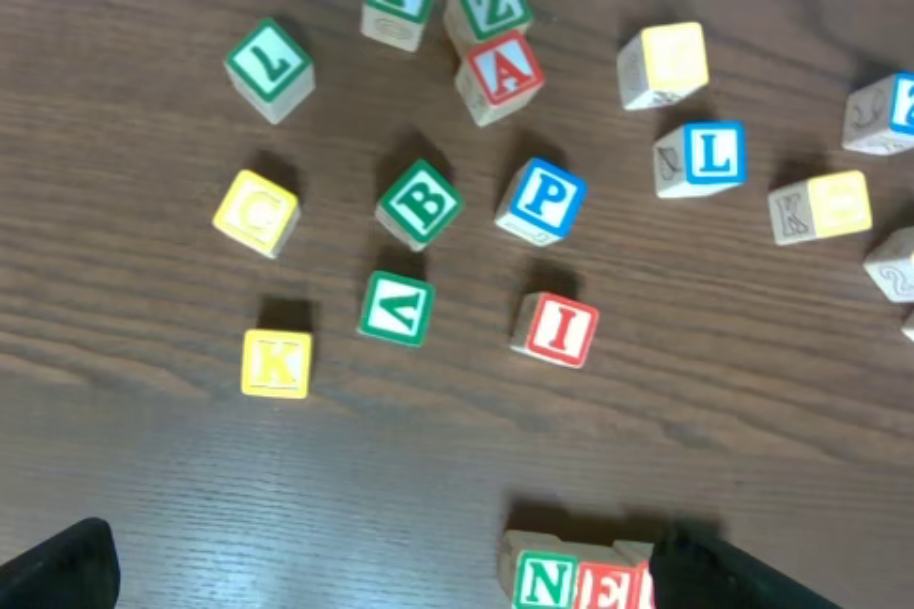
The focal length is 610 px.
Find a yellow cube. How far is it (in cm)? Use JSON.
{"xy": [256, 215], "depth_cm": 28.1}
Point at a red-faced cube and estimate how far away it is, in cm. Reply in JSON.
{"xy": [557, 320], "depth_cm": 29.2}
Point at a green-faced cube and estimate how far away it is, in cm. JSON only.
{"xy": [420, 205], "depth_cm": 28.7}
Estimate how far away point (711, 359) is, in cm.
32.9
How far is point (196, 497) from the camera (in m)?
0.312
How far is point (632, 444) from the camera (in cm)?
32.7
